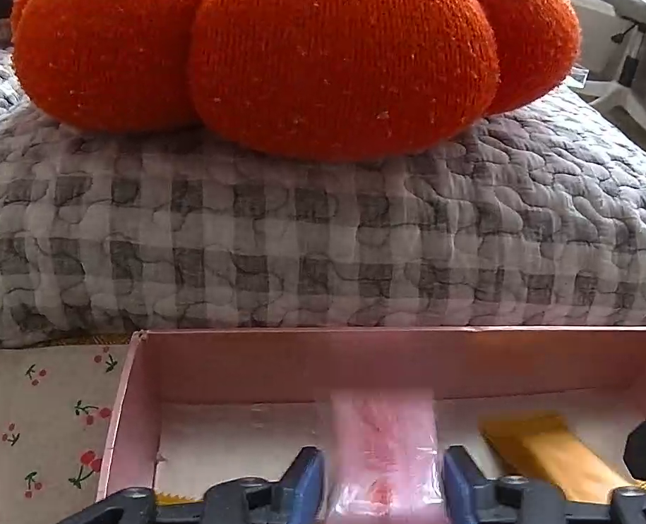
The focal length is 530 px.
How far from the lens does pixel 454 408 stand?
22.5cm

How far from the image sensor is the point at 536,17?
0.788 feet

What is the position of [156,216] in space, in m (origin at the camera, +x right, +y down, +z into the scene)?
(-0.079, -0.023, 0.242)

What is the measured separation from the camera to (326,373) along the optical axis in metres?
0.212

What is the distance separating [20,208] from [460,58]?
216 millimetres

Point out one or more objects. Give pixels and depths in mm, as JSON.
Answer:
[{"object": "blurred pink packet", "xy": [387, 485], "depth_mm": 154}, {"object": "pink box", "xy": [274, 369], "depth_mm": 208}]

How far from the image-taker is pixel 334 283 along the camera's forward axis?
0.256 m

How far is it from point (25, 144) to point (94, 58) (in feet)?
0.287

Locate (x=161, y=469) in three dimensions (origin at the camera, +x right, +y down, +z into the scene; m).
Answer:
(-0.068, 0.082, 0.195)

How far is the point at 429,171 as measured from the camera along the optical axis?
0.897 ft

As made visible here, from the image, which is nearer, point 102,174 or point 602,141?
point 102,174

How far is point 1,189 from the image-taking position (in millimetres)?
237

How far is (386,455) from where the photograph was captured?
0.549 ft

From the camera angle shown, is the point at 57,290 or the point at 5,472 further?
the point at 57,290

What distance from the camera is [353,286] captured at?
0.256 m

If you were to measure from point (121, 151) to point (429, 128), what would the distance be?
0.501 ft

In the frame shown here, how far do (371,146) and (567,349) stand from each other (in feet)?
0.418

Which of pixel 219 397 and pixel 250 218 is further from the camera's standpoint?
pixel 250 218
